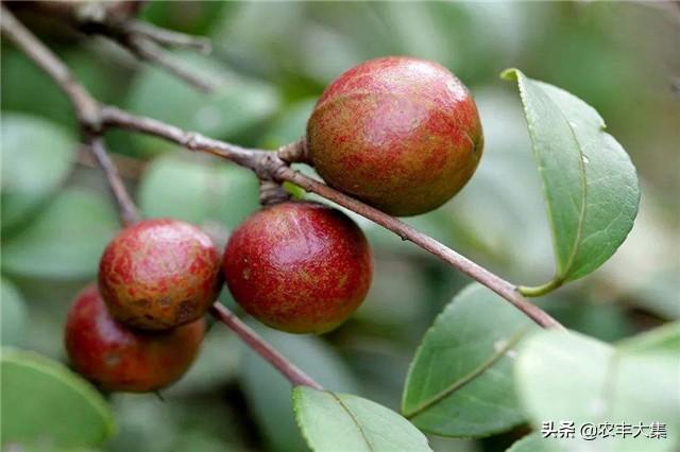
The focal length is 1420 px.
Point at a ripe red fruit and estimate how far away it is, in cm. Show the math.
Pixel: (396, 134)
Opposite edges: (307, 125), (481, 142)
Size in the image = √((481 - 307)² + (142 - 125)²) = 175 px
Physical size ≈ 3.5 cm
Depth = focal length × physical size / size in the image = 1420 × 3.5 / 175 = 28.4 cm
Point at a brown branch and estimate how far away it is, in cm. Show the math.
Pixel: (287, 174)
Opposite edges: (105, 107), (561, 327)
Size in the image = √((561 - 105)² + (327 - 107)²) = 506 px
Physical size ≈ 10.7 cm
Depth = focal length × physical size / size in the image = 1420 × 10.7 / 506 = 30.0 cm
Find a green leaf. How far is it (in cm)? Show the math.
Pixel: (579, 177)
Opposite edges: (547, 84), (605, 260)
Size in the image = √((605 - 547)² + (260 - 84)²) = 185 px
Physical size ≈ 3.6 cm
Depth = focal length × physical size / size in the image = 1420 × 3.6 / 185 = 27.6 cm
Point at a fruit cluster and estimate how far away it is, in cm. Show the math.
Pixel: (283, 242)
Opposite edges: (79, 369), (471, 99)
Size in the image = √((471 - 79)² + (369 - 99)²) = 476 px
Physical size ≈ 9.7 cm
Depth = focal length × physical size / size in the image = 1420 × 9.7 / 476 = 28.9 cm
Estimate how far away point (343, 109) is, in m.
0.28
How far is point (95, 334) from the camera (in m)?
0.32
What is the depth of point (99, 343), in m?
0.32
